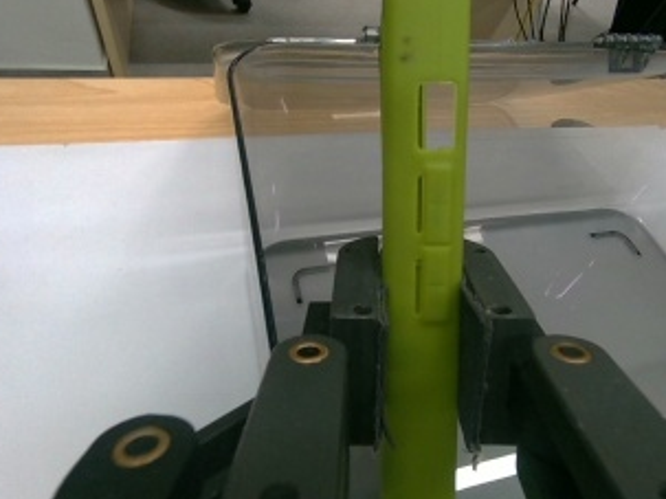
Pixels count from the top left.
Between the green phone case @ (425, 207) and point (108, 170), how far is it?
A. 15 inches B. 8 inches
B

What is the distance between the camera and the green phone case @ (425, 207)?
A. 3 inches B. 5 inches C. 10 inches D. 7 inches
A

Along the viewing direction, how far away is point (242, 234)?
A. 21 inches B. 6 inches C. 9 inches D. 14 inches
C

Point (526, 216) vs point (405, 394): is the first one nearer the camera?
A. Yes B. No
B

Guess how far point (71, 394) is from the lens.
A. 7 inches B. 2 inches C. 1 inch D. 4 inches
A

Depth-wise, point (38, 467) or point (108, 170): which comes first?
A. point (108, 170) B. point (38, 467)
B

